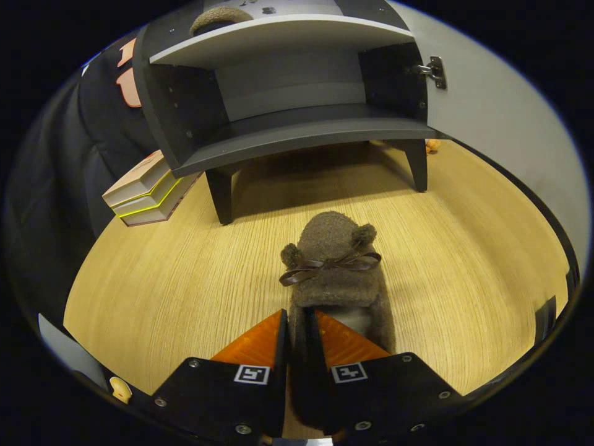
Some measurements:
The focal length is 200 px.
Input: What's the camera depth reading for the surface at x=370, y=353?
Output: 2.9 inches.
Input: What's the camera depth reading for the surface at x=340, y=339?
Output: 3.6 inches.
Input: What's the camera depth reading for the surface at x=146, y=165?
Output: 13.0 inches.
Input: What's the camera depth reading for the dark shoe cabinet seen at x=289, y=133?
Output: 8.3 inches.
